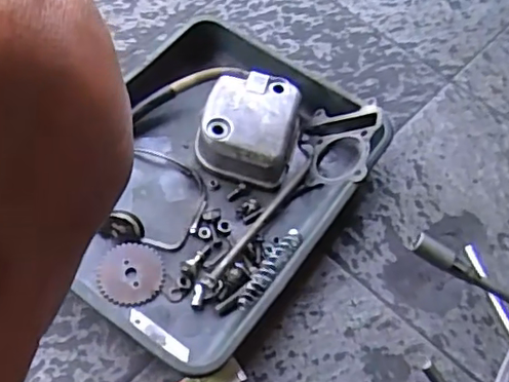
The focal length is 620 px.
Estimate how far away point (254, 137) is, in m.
0.644
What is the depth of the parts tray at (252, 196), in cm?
63.5
